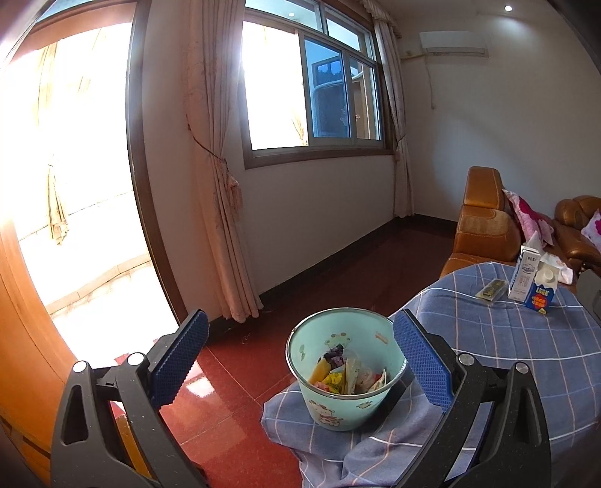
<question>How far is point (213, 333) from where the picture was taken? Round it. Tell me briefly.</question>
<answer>1.18 meters or so.</answer>
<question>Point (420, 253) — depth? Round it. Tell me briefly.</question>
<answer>Approximately 2.02 meters.</answer>
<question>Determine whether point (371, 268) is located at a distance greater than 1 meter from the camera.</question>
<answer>yes</answer>
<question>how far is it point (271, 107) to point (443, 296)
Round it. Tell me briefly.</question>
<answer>Straight line: 1.33 meters.</answer>
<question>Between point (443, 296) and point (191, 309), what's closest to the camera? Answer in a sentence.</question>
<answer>Point (443, 296) is in front.</answer>
